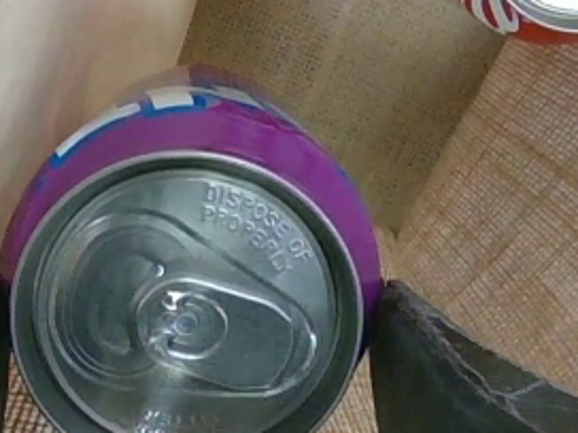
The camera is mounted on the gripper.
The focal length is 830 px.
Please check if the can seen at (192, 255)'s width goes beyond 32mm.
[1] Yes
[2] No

[1]

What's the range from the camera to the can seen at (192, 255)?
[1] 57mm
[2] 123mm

[2]

